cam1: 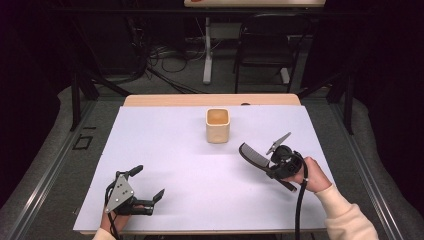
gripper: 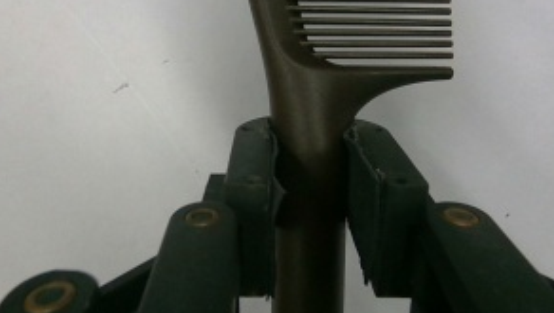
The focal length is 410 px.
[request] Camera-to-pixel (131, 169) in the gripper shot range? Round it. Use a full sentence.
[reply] Relative to the camera, pixel (131, 169) in the gripper shot sits at a depth of 6 in.
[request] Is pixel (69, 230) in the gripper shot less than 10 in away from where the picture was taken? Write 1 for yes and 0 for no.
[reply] 1
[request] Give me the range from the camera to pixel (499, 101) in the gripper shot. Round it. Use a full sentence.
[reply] The image puts pixel (499, 101) in the gripper shot at a depth of 6 in.
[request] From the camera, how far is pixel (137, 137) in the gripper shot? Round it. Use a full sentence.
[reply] From the lens, pixel (137, 137) in the gripper shot is about 6 in away.
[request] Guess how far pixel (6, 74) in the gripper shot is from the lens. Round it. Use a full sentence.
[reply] Measured from the camera, pixel (6, 74) in the gripper shot is 6 in away.
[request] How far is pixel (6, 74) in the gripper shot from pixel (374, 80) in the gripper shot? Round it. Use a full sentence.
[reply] Pixel (374, 80) in the gripper shot lies at a distance from pixel (6, 74) in the gripper shot of about 6 in.
